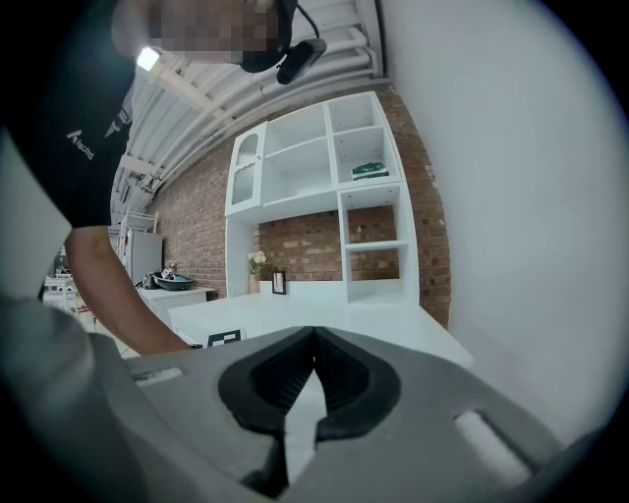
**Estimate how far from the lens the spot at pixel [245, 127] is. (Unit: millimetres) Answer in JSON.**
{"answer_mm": 1397}

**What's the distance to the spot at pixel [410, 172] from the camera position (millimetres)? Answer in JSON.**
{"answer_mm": 825}

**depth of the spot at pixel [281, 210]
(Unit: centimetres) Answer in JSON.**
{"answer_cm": 86.4}

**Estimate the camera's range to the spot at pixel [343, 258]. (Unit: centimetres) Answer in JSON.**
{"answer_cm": 61.2}

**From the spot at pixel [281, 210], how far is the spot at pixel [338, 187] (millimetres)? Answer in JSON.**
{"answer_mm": 386}

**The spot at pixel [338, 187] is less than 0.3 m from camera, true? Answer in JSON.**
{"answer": false}

